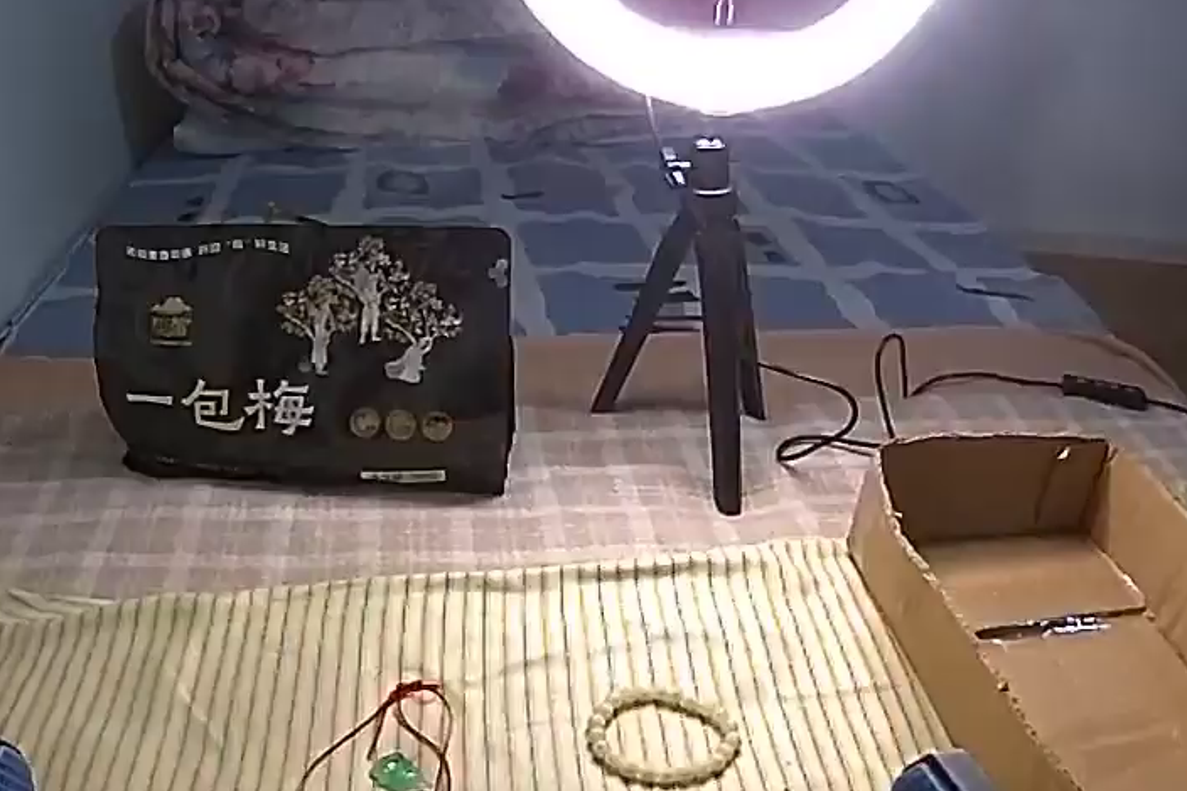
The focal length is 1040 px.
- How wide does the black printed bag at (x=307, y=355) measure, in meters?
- Probably around 0.141 meters.
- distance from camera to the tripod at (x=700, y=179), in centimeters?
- Roughly 53.2 centimeters from the viewpoint.
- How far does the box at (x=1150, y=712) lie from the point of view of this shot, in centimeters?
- Close to 39.2 centimeters.
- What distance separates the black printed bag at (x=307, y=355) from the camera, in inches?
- Looks like 21.8 inches.
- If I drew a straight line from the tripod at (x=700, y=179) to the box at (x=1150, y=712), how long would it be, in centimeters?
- It's about 35.7 centimeters.
